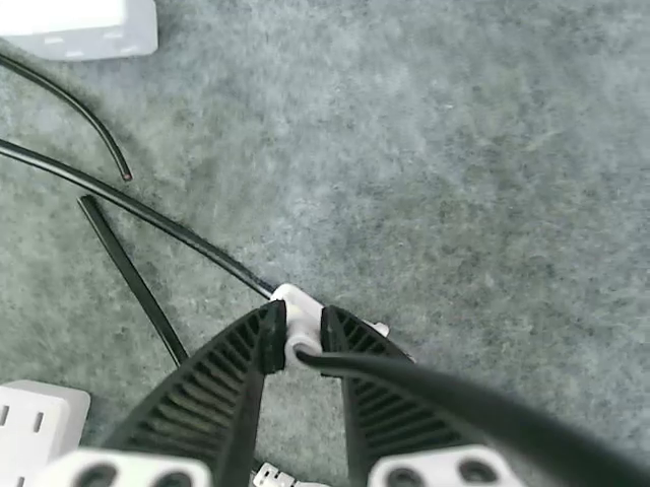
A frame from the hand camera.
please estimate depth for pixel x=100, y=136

184 millimeters

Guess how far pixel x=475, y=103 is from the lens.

183 millimeters

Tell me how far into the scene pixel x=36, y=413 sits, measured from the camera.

173 millimeters

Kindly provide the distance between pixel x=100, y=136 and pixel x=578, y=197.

191 millimeters

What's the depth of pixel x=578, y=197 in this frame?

184 millimeters

